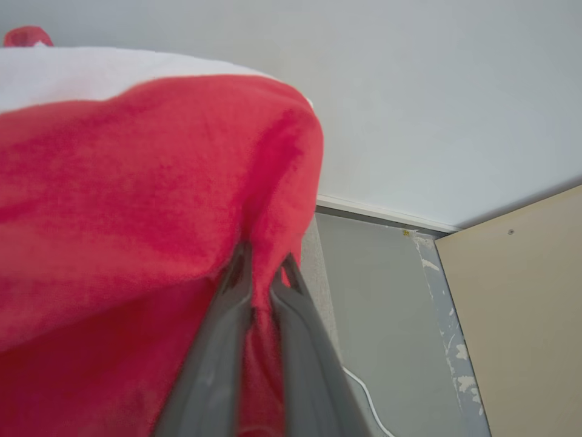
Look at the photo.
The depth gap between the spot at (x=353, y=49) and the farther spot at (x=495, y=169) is 9.7 in.
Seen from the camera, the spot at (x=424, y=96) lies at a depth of 17.5 in.
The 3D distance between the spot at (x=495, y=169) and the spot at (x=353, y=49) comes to 16.8 in.
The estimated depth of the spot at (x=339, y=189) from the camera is 24.0 in.
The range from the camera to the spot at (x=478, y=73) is 16.6 in.
